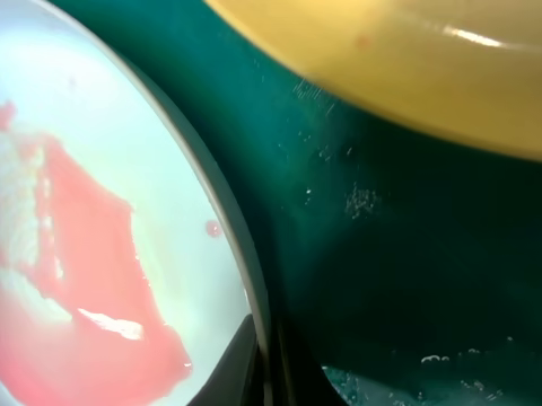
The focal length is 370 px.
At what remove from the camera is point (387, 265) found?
0.273 ft

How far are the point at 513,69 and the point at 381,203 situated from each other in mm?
34

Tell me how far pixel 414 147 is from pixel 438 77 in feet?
0.046

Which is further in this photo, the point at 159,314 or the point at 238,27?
the point at 159,314

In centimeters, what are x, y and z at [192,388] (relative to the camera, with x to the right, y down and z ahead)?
(-2.5, 5.8, 11.5)

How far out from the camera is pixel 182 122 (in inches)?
3.81

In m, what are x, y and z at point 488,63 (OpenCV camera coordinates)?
(0.039, -0.025, 0.066)

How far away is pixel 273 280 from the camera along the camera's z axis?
9.6cm

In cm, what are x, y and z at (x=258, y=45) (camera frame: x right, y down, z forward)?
(-0.3, -3.7, 8.5)

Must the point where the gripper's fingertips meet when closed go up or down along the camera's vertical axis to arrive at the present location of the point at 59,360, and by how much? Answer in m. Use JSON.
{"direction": "down", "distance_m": 0.026}

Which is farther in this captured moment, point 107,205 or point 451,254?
point 107,205

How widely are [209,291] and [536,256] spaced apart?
0.079m

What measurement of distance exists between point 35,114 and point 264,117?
0.275 feet

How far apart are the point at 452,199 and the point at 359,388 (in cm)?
5.3

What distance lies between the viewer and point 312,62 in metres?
0.080

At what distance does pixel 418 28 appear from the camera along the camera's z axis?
0.071 m

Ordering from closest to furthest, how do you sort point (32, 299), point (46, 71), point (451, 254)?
point (451, 254)
point (46, 71)
point (32, 299)

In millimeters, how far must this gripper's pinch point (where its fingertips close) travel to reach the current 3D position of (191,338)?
30

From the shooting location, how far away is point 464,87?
69 mm

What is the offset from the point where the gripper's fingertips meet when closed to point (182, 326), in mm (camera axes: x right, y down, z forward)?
(-26, 4, 18)

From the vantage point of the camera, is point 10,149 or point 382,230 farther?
point 10,149

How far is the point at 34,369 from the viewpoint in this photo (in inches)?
5.77

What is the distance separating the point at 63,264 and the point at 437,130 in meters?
0.126

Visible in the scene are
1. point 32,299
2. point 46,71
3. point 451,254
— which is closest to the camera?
point 451,254

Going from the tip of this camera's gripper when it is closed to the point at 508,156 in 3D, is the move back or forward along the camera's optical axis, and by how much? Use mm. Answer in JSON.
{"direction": "back", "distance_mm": 25}

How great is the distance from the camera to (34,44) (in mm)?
114

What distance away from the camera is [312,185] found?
87mm
